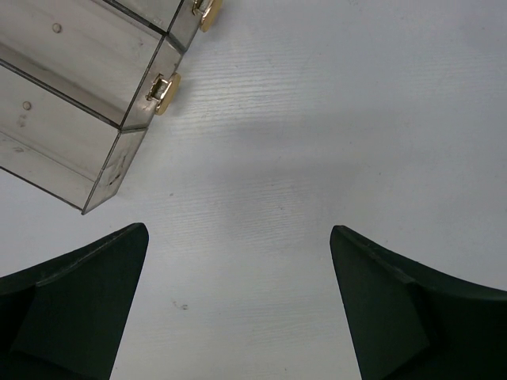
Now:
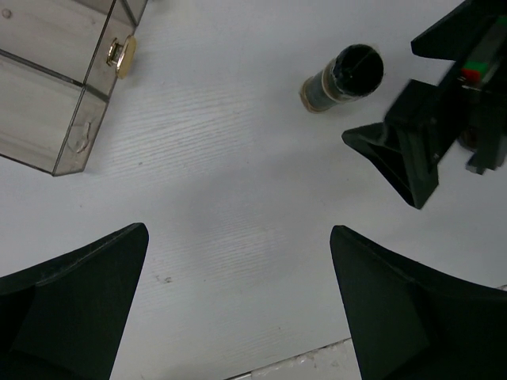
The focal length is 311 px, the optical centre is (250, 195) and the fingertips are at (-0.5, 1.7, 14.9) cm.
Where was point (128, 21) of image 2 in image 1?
[176, 52]
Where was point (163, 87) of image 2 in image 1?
[204, 120]
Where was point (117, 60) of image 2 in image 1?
[158, 98]
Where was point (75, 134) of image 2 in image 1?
[108, 172]
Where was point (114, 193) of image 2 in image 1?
[143, 219]
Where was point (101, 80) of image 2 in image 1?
[139, 116]
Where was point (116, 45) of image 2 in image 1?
[159, 81]
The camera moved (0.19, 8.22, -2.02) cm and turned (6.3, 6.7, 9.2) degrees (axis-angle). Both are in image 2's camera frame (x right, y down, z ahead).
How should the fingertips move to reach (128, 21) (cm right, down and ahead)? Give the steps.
In image 1: (176, 52)
Lens distortion: small
With the camera's turn undone = (176, 52) rotated by (-6.3, -6.7, -9.2) degrees = (121, 103)
Parallax in y = 103 - 21 = 82 px
Pixels from centre = 103 - 195 = -92 px
Depth = (focal length * move down - pixels from centre * move ahead) / parallax = (311 * 8.22 - (-92) * (-2.02)) / 82 = (2556.42 - 185.84) / 82 = 2370.58 / 82 = 28.9 cm
Right of the camera: about -11.5 cm
Down from the camera: about -16.4 cm
From the fingertips = (right, down, depth) - fingertips = (-11.5, -16.4, 28.9) - (-0.5, 1.7, 14.9) = (-11.0, -18.1, 14.0) cm
Between the fingers? no
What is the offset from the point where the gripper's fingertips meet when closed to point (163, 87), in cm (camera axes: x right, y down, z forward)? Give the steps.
In image 1: (204, 120)
Lens distortion: small
With the camera's turn undone = (204, 120) rotated by (-6.3, -6.7, -9.2) degrees = (158, 165)
Parallax in y = 165 - 87 = 78 px
Pixels from centre = 165 - 195 = -30 px
Depth = (focal length * move down - pixels from centre * move ahead) / parallax = (311 * 8.22 - (-30) * (-2.02)) / 78 = (2556.42 - 60.6) / 78 = 2495.82 / 78 = 32.0 cm
Right of the camera = (x - centre x) * depth / focal length = (163 - 250) * 32.0 / 311 = -9.0 cm
Down from the camera = (y - centre y) * depth / focal length = (87 - 195) * 32.0 / 311 = -11.1 cm
From the fingertips = (right, down, depth) - fingertips = (-9.0, -11.1, 32.0) - (-0.5, 1.7, 14.9) = (-8.5, -12.8, 17.1) cm
Between the fingers? no
